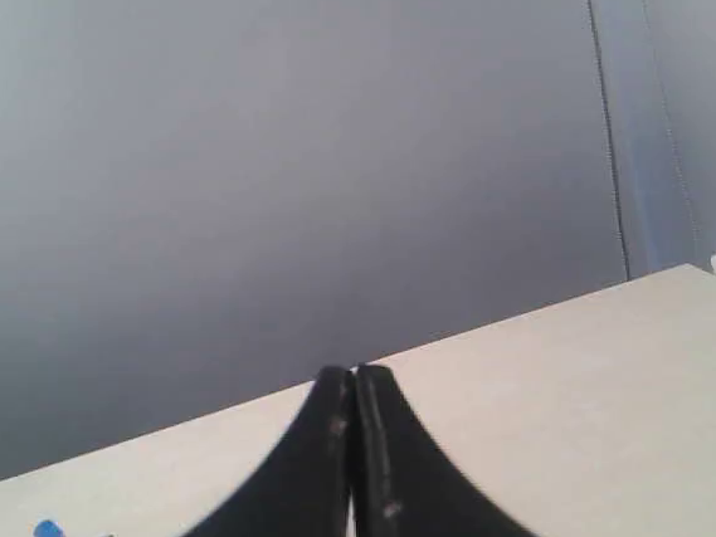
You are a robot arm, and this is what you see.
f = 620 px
How far from the camera would you say the spot at <469, 74> is?
a: 148.1 cm b: 80.5 cm
-> b
Seen from the camera, which is farther off, the spot at <344, 278> or the spot at <361, 409>?
a: the spot at <344, 278> b: the spot at <361, 409>
-> a
does the spot at <366, 18> sit closer to the lens than the spot at <162, 419> does
a: No b: Yes
-> b
